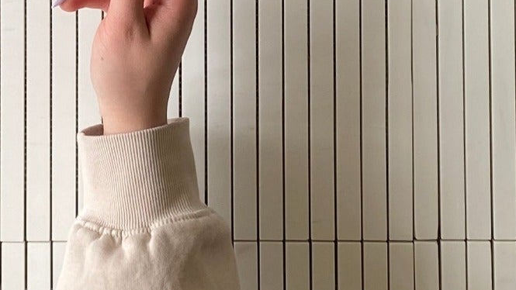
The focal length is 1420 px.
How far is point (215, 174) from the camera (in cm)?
90.9
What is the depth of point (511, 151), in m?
0.907
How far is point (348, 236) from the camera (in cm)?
90.8
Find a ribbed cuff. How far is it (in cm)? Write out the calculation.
Pixel: (138, 176)
Endpoints: (82, 181), (194, 170)
Apparent span = √((194 − 82)² + (181 − 170)²) = 113 px
Actual span ≈ 6.5 cm
Depth = focal length × actual span ÷ apparent span = 1420 × 6.5 ÷ 113 = 81.7 cm
